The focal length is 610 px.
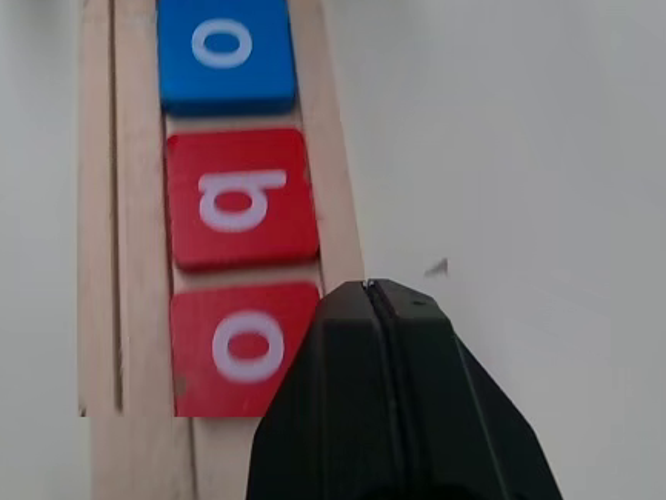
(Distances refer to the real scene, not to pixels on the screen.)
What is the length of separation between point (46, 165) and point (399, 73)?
84 millimetres

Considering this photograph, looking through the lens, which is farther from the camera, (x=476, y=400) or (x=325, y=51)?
(x=325, y=51)

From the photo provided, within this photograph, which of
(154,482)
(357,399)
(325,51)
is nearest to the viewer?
(357,399)

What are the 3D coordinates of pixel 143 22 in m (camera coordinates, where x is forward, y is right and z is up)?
(0.134, -0.043, 0.051)

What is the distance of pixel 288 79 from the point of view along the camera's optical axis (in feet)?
0.432

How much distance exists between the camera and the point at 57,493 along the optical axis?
0.110 meters

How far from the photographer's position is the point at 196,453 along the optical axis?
0.372 feet

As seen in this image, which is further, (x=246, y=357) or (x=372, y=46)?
(x=372, y=46)

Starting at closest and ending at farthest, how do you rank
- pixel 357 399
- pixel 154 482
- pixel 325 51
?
pixel 357 399 → pixel 154 482 → pixel 325 51

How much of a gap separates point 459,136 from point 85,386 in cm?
10.0

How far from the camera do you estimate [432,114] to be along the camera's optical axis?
0.148m

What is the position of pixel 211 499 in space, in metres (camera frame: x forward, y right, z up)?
(0.112, -0.023, -0.046)

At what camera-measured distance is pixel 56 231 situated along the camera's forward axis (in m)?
0.123

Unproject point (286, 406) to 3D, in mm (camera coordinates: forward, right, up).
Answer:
(71, -5, -18)

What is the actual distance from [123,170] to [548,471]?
0.098 m

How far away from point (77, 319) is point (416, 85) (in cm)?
9.4

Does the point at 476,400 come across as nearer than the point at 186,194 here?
Yes

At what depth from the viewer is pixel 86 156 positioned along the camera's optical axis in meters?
0.125

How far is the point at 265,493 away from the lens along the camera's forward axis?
0.062 meters

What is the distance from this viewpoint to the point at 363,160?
0.140 m

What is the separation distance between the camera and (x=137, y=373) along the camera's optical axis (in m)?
0.115

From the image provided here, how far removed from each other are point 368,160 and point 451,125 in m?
0.024
